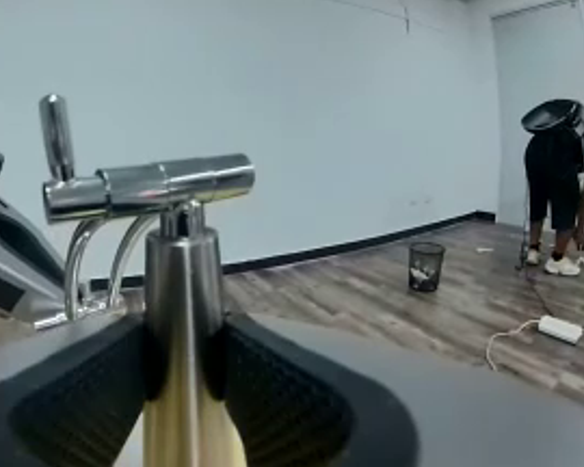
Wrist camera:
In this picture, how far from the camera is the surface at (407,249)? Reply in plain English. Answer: Looks like 3.18 m.
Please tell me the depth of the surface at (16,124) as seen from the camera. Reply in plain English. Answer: About 1.46 m from the camera.
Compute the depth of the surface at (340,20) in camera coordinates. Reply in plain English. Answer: About 2.64 m.
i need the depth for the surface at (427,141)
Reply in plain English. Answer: Close to 3.50 m.
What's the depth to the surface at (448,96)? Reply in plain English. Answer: That's 3.61 m.
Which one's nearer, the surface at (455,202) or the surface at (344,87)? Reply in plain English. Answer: The surface at (344,87), it seems.
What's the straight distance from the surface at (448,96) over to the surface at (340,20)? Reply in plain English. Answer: ~1.70 m
